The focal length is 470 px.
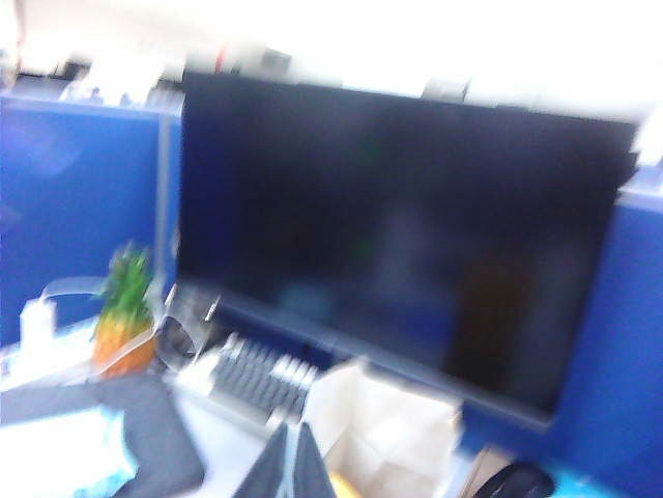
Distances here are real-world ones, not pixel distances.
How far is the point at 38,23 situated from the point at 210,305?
481.0cm

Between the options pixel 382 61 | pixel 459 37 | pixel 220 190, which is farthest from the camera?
pixel 382 61

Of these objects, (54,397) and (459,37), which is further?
(459,37)

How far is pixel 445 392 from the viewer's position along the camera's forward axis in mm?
617

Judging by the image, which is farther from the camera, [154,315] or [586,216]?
[154,315]

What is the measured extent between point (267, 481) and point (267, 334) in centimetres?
86.4

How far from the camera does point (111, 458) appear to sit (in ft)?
1.88

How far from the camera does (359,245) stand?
2.115ft

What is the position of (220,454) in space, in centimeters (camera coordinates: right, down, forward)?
(-17.1, 30.2, 69.0)

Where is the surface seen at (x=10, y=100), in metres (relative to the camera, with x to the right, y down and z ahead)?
(-0.506, -0.228, 0.730)

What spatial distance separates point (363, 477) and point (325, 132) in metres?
0.42

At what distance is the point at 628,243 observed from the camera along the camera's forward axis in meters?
0.60

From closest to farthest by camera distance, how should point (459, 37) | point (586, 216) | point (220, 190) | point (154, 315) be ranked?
point (586, 216) → point (220, 190) → point (154, 315) → point (459, 37)

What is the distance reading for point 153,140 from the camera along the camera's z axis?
0.97m

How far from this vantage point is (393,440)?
0.41m

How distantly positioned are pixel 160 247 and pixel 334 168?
55.6cm

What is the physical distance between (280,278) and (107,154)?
44.3cm

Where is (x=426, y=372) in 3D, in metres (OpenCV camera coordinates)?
(0.118, 0.166, 0.626)

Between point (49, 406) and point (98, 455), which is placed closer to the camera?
point (98, 455)

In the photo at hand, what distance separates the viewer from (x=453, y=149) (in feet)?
1.85

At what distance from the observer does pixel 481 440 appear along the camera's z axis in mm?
747

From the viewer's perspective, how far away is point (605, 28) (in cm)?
263.8

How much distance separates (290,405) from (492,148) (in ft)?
1.60
